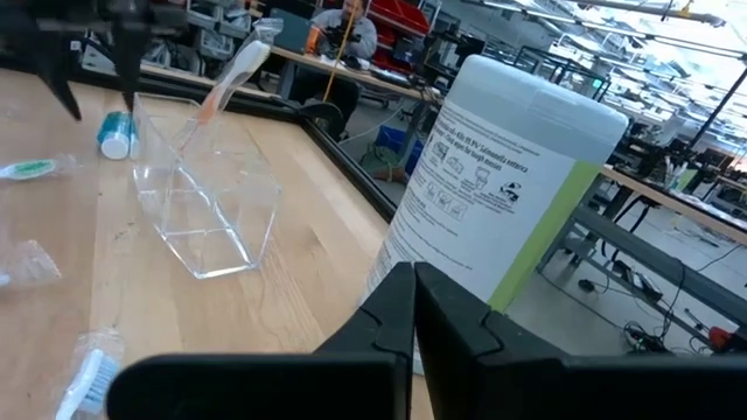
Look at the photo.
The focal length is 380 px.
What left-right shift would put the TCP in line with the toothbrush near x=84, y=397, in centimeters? 15 cm to the left, approximately.
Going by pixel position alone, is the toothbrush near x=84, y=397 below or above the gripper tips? In the photo, the toothbrush near x=84, y=397 is below the gripper tips.
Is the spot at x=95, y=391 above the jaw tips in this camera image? No.
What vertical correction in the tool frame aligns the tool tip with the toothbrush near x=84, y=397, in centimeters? It's 9 cm down.
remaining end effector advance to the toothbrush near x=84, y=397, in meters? Around 0.04 m forward.
